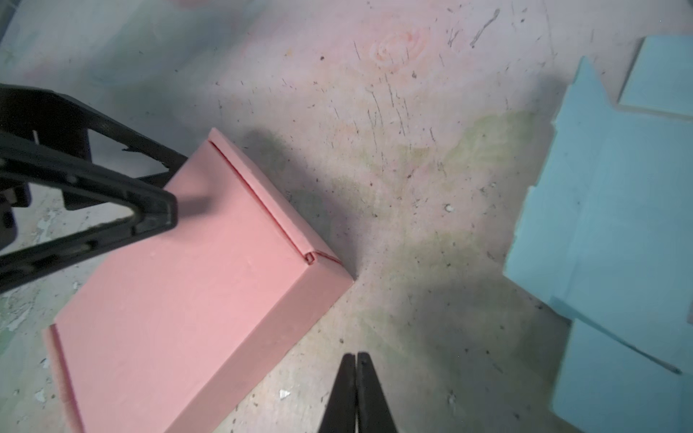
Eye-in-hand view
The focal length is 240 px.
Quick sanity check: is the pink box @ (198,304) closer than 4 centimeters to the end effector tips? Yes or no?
no

